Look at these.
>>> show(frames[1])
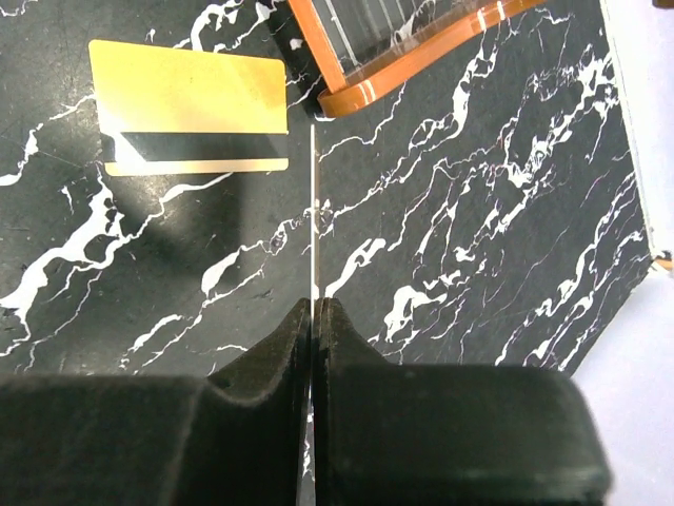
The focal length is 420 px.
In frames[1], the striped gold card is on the left.
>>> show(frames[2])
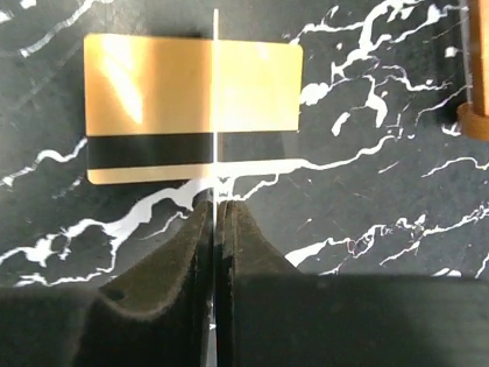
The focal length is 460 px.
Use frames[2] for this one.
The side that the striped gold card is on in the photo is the left.
